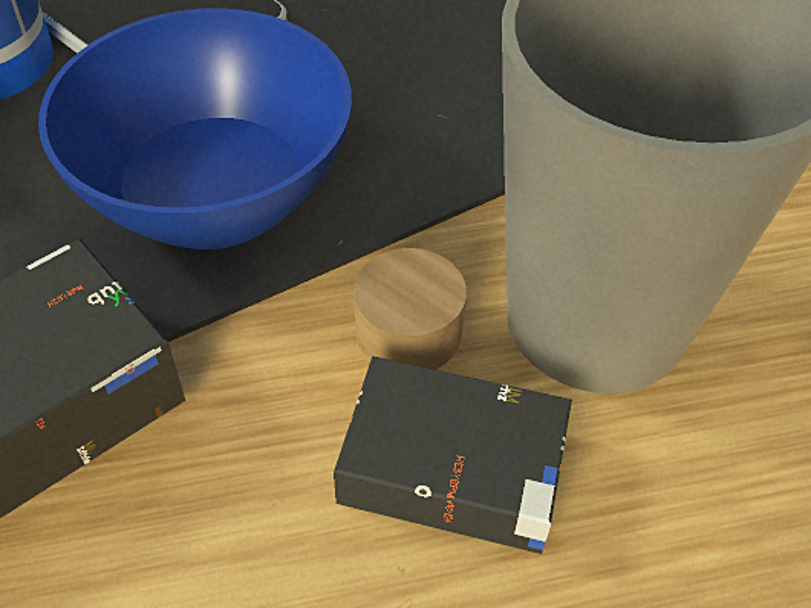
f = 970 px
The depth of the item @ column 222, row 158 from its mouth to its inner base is 1.3in.
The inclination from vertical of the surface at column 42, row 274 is 90°.
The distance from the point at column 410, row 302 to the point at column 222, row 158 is 3.8in.
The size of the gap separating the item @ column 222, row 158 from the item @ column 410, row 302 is 1.1in.
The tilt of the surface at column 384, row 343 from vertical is 0°.
